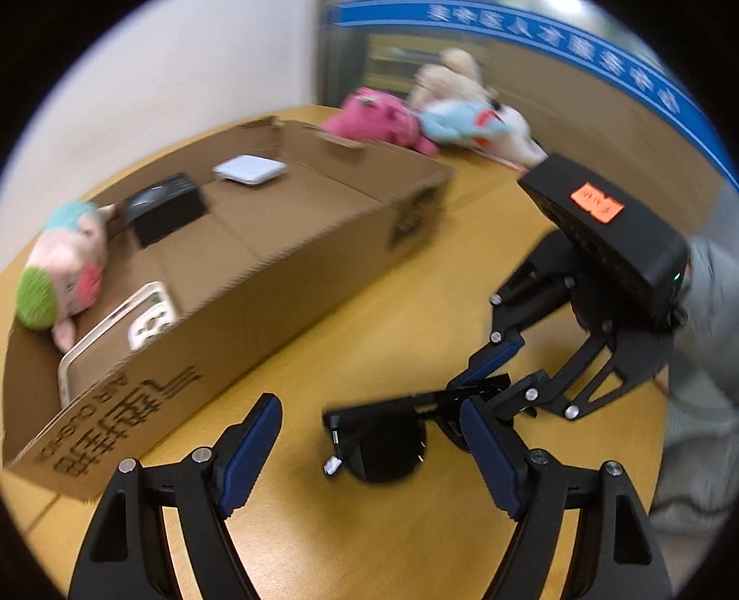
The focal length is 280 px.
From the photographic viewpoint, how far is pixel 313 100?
824mm

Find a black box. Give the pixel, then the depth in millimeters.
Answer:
(164,213), 255 millimeters

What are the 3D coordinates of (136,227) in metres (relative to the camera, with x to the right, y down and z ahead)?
(-0.273, -0.107, 0.234)

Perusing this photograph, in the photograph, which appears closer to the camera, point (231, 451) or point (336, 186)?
point (231, 451)

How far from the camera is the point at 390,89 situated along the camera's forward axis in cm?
69.6

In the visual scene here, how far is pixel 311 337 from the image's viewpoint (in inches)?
8.45

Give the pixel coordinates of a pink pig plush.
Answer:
(60, 273)

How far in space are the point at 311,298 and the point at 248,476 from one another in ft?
0.432

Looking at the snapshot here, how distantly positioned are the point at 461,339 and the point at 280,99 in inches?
40.02

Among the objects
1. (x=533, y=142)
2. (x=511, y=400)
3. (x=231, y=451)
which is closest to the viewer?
(x=231, y=451)

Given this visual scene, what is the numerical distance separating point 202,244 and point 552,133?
0.771 metres

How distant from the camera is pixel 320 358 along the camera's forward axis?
20.4cm

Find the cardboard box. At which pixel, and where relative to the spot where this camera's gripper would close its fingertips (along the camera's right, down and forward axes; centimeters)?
(295, 295), offset (-4.7, -5.0, 4.4)

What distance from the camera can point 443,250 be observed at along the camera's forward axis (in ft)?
0.970

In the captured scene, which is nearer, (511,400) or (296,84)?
(511,400)

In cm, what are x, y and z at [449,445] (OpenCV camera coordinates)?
(5.2, 8.4, 17.1)

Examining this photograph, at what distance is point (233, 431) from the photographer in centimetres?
8.5

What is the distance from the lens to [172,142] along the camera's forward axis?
1.849ft

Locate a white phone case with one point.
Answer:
[115, 333]

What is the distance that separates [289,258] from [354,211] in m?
0.196

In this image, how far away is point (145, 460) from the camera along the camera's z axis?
0.136 metres
